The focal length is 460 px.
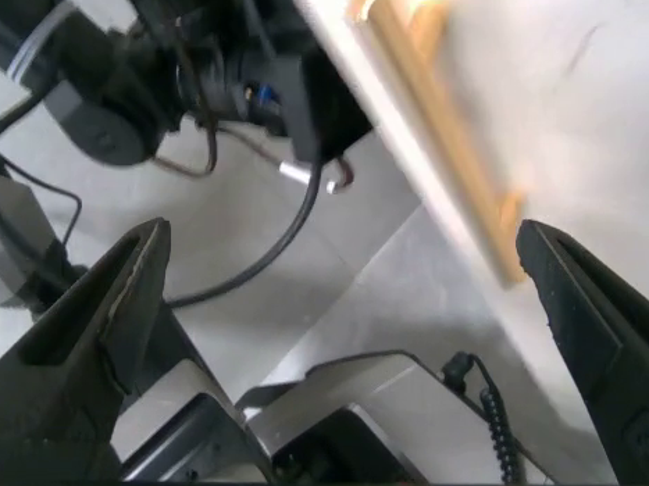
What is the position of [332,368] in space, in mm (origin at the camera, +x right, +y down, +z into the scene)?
(14, 237, 864)

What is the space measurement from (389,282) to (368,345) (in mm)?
132

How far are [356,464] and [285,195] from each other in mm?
469

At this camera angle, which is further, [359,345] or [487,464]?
[359,345]

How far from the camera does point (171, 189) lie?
27.94 inches

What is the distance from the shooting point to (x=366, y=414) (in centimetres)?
81.2

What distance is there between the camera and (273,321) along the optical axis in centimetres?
94.5

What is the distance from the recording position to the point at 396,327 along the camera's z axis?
0.869 m

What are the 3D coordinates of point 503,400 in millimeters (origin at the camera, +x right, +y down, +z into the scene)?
(272, 241, 704)

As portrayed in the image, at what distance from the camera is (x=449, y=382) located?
76.4cm

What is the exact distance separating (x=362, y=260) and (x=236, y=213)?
1.057 feet

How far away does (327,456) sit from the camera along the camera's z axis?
0.774 metres

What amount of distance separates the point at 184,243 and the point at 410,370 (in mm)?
449

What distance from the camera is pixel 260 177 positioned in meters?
0.749

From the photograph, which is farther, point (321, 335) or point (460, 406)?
point (321, 335)

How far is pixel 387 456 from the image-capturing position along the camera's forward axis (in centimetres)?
75.3

